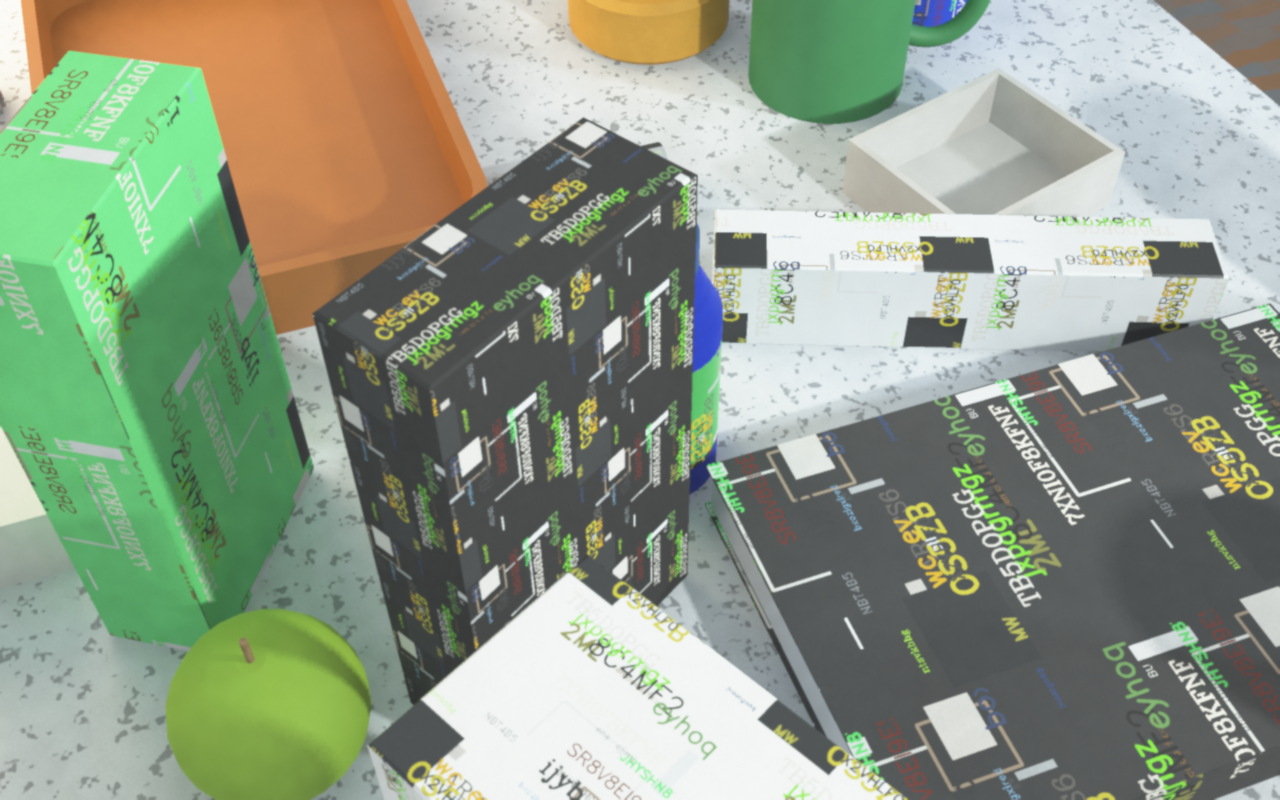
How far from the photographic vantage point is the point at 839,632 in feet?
1.53

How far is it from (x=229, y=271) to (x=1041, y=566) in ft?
0.93

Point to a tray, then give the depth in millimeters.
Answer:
(983, 157), 662 millimeters

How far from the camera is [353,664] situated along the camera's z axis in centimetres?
43.9

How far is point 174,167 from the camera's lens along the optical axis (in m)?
0.40

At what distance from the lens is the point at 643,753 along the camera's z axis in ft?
0.96

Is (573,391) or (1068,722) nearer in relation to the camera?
(573,391)

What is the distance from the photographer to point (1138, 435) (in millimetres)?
521

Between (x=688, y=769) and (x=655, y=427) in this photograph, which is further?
(x=655, y=427)

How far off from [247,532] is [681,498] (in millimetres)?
152

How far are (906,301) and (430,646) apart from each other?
0.804 ft

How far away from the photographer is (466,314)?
33.8cm

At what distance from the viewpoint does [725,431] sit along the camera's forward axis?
21.84 inches

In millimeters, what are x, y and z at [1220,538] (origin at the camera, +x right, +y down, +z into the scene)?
(200, 48, 489)

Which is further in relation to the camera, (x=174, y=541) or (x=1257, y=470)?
(x=1257, y=470)

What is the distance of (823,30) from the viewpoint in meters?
0.65

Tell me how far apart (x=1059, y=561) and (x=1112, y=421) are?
2.78 inches

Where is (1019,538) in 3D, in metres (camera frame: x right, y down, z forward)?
(0.131, 0.048, 0.490)
